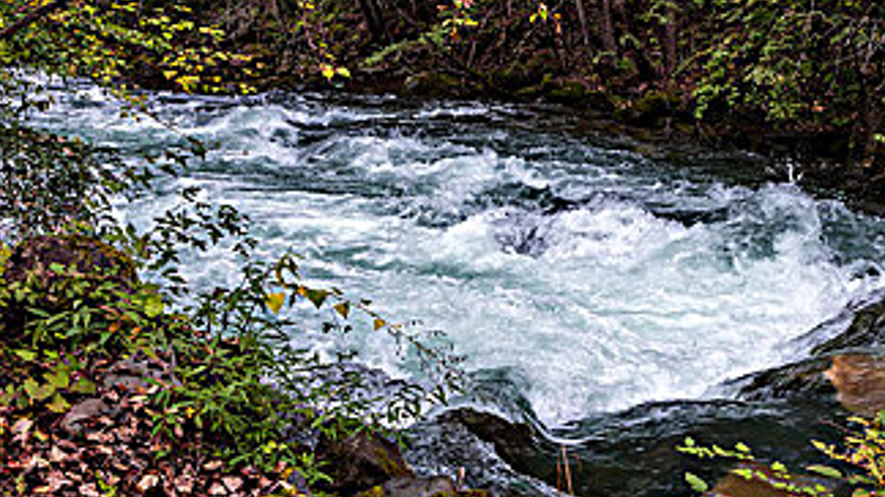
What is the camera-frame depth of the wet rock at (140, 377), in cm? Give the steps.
Edge pixels: (101, 371), (167, 379)
Real span across the view ~ 34.6 cm
Apparent span = sqrt((167 - 101)**2 + (379 - 371)**2) = 66 px
Focal length ~ 780 px
Depth = focal length * real span / apparent span = 780 * 34.6 / 66 = 408.9 cm
